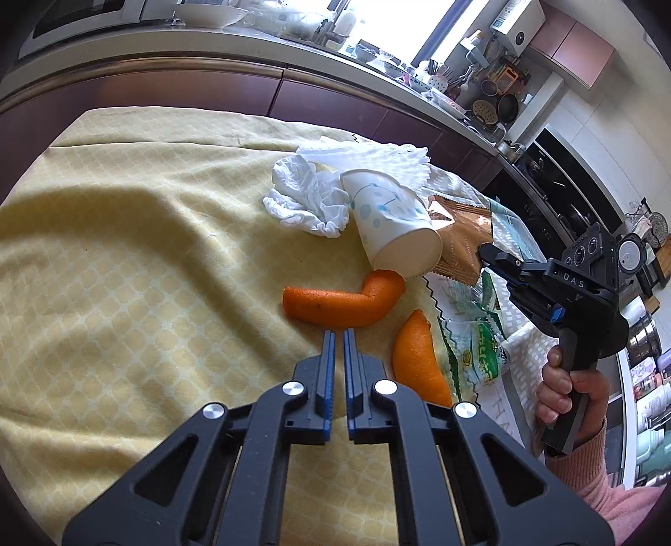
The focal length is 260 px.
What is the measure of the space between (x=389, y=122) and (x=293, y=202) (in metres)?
0.65

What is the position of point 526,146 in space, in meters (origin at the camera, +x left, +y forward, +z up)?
(-1.431, 1.404, 0.949)

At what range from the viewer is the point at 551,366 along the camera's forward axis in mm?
173

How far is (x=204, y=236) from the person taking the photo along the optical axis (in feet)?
0.42

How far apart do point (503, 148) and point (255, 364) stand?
2051mm

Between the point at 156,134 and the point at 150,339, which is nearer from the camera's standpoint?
the point at 150,339

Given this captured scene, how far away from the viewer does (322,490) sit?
8.7cm

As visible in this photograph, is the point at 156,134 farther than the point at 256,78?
No

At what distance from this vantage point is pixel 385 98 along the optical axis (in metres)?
0.58

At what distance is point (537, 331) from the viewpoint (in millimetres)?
263

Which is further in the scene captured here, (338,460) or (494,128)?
(494,128)

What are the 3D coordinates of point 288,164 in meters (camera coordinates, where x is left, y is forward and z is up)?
(0.041, 0.195, 0.087)

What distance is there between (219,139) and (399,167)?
0.546 feet

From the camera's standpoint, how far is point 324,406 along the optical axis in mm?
74

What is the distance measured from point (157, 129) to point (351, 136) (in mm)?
237

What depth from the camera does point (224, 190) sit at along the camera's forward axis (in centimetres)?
16.7

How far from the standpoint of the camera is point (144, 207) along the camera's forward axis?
0.11 metres

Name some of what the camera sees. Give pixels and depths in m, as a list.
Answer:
- crumpled white tissue (306, 198): 0.184 m
- paper cup (390, 227): 0.159 m
- wrapper (461, 240): 0.208 m
